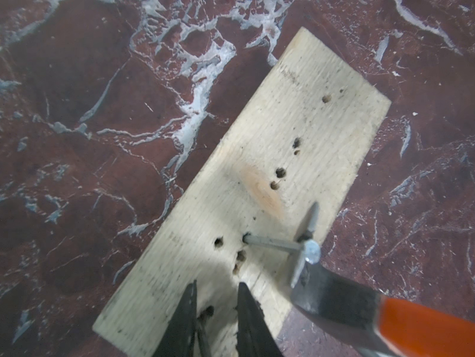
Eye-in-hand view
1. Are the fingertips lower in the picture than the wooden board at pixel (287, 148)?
yes
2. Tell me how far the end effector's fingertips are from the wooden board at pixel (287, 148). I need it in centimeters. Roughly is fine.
8cm
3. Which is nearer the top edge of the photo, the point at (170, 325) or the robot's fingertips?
the robot's fingertips
